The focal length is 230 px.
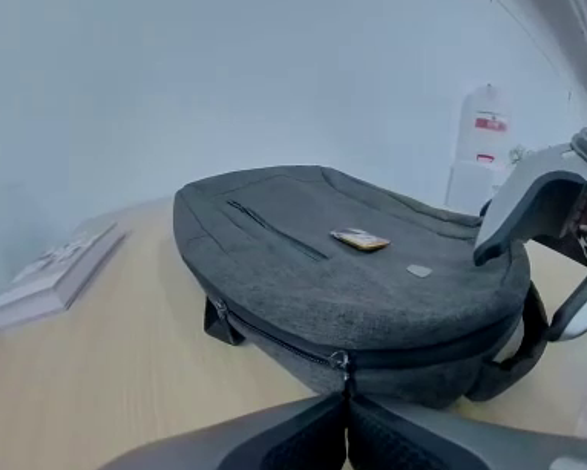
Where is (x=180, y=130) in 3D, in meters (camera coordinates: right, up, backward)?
(-0.385, 0.357, -0.768)

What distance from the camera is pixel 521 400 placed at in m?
0.09

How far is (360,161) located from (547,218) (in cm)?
100.3

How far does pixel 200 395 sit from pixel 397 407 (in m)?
0.13

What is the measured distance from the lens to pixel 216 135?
0.82 meters

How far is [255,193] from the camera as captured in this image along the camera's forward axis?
0.32 m

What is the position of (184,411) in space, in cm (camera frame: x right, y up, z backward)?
(-7.6, -10.8, -12.0)

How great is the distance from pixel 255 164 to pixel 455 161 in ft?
4.16

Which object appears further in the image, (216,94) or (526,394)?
(216,94)

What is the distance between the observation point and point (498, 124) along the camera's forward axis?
3.546 feet

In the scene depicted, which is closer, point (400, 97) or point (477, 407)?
point (477, 407)

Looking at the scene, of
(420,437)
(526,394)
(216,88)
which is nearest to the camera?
(420,437)

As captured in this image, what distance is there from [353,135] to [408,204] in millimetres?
762

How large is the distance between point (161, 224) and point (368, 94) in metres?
0.95

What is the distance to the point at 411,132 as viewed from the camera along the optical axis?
109.0 centimetres

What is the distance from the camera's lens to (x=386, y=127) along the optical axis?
1033 millimetres

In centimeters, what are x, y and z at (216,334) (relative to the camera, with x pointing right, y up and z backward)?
(-6.5, -7.8, -17.6)

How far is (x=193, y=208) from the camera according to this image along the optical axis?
10.96 inches

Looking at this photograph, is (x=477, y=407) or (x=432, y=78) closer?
(x=477, y=407)

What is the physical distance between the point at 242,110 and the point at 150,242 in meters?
0.61

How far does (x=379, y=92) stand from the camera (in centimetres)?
95.6

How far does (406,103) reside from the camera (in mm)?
1021

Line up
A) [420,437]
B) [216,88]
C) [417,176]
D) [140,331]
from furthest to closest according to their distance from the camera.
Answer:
[417,176] > [216,88] > [140,331] > [420,437]
